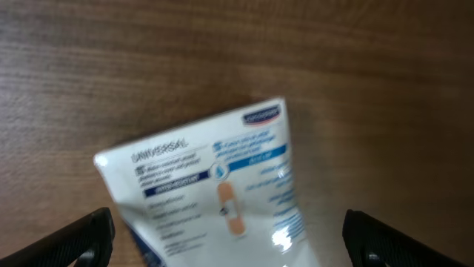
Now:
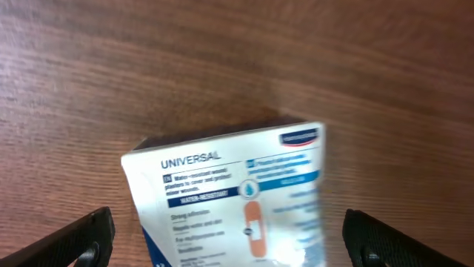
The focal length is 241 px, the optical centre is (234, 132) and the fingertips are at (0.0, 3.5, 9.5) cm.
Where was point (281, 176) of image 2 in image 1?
[249, 155]
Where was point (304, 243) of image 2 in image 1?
[280, 216]
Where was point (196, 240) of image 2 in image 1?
[175, 226]
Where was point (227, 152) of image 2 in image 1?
[193, 138]
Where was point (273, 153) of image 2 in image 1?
[238, 133]
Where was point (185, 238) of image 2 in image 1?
[165, 225]
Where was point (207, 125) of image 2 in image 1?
[181, 118]
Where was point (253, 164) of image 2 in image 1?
[220, 146]
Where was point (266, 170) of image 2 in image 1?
[233, 151]
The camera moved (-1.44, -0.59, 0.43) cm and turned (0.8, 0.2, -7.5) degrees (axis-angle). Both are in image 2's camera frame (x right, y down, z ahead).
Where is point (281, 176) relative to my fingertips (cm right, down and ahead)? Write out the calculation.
Same point in image 1: (249, 155)
Lens distortion: small
Corrected for the turn = (249, 155) rotated by (-0.8, -0.2, 7.5) degrees = (245, 160)
Shift in x = 245 - 281 = -36 px
Pixels from centre = 245 - 234 = 11 px
Depth = (focal length × move right - pixels from centre × move ahead) / shift = (241 × (-1.44) - 11 × 0.43) / (-36) = (-347.04 - 4.73) / (-36) = -351.77 / (-36) = 9.8 cm
Right of the camera = (x - centre x) × depth / focal length = (281 - 234) × 9.8 / 241 = 1.9 cm
Down from the camera = (y - centre y) × depth / focal length = (176 - 132) × 9.8 / 241 = 1.8 cm
Offset = (right, down, depth) - fingertips = (1.9, 1.8, 9.8) - (0.0, 3.5, 9.5) = (1.9, -1.7, 0.3) cm
Is that point where the fingertips would close? maybe
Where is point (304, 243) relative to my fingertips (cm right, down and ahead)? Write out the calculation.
Same point in image 1: (280, 216)
Lens distortion: small
Corrected for the turn = (280, 216) rotated by (-0.8, -0.2, 7.5) degrees = (268, 225)
Shift in x = 268 - 304 = -36 px
Pixels from centre = 268 - 234 = 34 px
Depth = (focal length × move right - pixels from centre × move ahead) / shift = (241 × (-1.44) - 34 × 0.43) / (-36) = (-347.04 - 14.62) / (-36) = -361.66 / (-36) = 10.0 cm
Right of the camera = (x - centre x) × depth / focal length = (304 - 234) × 10.0 / 241 = 2.9 cm
Down from the camera = (y - centre y) × depth / focal length = (243 - 132) × 10.0 / 241 = 4.6 cm
Offset = (right, down, depth) - fingertips = (2.9, 4.6, 10.0) - (0.0, 3.5, 9.5) = (2.9, 1.1, 0.5) cm
Is that point where the fingertips would close? maybe
